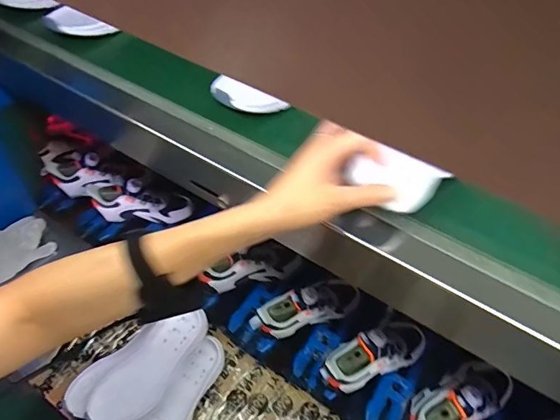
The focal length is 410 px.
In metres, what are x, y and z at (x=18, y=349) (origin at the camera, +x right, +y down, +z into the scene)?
(-0.214, 0.115, 0.327)

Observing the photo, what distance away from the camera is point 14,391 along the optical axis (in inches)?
42.63

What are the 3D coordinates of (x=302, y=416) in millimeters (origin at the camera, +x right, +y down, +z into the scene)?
(34, 321, 642)

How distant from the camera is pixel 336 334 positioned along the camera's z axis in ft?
2.520

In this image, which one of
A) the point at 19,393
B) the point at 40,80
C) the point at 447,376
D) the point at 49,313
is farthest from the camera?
the point at 19,393

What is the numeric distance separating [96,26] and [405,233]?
507mm

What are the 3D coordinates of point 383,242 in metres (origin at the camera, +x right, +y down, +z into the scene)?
(0.109, 0.034, 0.440)

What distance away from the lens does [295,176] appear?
1.187ft

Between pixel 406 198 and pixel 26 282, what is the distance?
345 mm

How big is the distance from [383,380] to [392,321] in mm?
102

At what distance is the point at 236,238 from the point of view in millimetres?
360

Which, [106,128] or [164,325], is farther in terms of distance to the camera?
[106,128]

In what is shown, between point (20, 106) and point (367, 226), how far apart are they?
0.653m

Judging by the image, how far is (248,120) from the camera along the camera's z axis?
522 mm

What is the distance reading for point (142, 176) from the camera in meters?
0.907

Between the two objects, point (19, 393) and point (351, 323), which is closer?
point (351, 323)

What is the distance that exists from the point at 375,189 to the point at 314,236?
17.44 inches

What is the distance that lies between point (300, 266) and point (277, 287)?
0.061 meters

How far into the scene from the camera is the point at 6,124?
740 millimetres

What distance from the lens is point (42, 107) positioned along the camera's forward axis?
0.721 m

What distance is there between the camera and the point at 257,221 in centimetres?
35.5

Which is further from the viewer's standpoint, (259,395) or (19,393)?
(19,393)

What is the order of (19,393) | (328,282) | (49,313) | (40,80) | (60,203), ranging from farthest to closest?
(19,393) → (60,203) → (328,282) → (40,80) → (49,313)
